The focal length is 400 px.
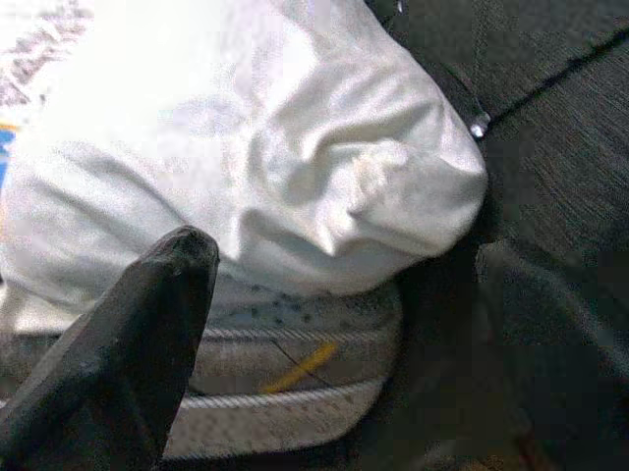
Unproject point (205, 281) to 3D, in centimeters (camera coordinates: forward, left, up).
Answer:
(9.4, 2.6, -1.1)

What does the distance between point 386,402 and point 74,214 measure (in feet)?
1.027

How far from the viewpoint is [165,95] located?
0.249 m

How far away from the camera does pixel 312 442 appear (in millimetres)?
440

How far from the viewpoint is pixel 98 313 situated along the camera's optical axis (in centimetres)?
6.3

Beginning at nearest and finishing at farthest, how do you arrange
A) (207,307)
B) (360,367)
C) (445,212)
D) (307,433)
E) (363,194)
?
(207,307) < (363,194) < (445,212) < (360,367) < (307,433)

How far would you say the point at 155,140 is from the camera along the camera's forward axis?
23.5 cm

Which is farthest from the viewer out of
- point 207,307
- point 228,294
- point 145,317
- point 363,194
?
point 228,294

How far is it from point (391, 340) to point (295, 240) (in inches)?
6.73

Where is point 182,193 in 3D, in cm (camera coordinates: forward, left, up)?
(22.7, 7.6, 2.2)

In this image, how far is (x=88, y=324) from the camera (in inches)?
2.42

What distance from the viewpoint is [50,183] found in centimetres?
24.2

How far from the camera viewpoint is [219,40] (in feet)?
0.907

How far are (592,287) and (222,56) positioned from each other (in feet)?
0.844

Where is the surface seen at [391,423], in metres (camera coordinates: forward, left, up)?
(0.391, -0.074, -0.186)

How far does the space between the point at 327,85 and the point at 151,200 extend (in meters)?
0.126

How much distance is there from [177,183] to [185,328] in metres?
0.163

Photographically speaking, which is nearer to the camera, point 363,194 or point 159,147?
point 363,194

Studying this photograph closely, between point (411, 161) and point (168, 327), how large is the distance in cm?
18.1

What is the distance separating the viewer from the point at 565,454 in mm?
70

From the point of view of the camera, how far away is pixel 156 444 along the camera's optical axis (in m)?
0.070

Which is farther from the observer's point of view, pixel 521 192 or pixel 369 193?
pixel 521 192
